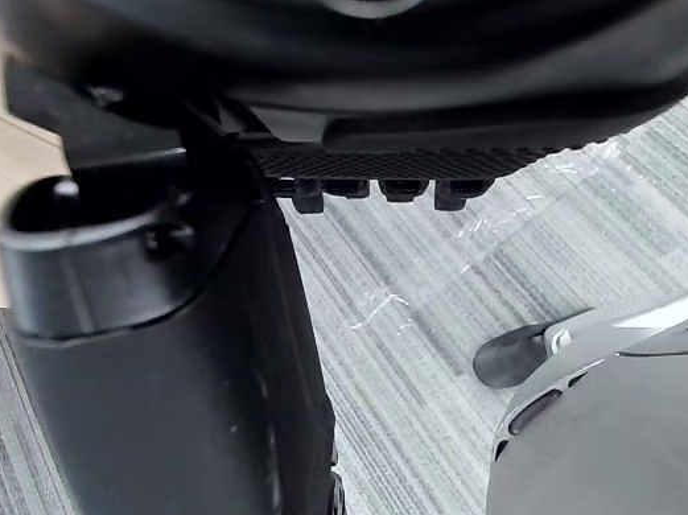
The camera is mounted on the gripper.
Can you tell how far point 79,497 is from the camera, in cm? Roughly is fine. 6
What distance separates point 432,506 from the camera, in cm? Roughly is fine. 51
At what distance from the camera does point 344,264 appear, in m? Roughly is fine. 0.62
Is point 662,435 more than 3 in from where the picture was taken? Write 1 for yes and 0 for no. 1
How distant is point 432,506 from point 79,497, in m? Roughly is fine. 0.57
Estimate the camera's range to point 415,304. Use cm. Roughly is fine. 57
